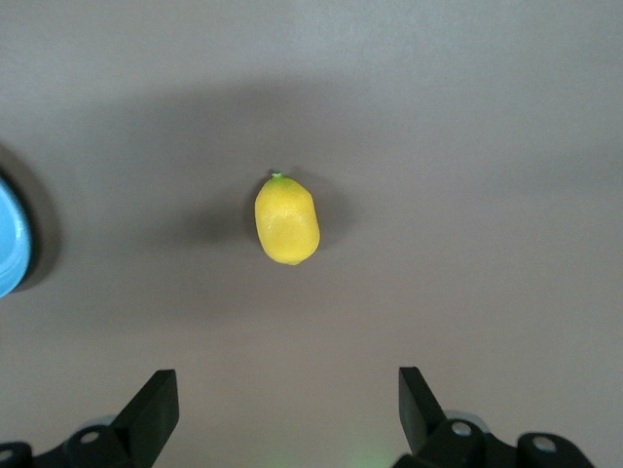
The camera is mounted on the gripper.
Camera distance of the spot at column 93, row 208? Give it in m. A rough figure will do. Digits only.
0.40

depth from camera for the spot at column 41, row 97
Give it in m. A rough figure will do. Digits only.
0.35

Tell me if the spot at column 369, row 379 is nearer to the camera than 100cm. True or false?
True.

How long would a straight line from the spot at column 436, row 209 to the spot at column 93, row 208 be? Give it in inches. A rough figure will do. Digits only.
14

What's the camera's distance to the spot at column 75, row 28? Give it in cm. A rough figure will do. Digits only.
33

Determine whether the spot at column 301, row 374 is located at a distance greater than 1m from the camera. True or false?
False.

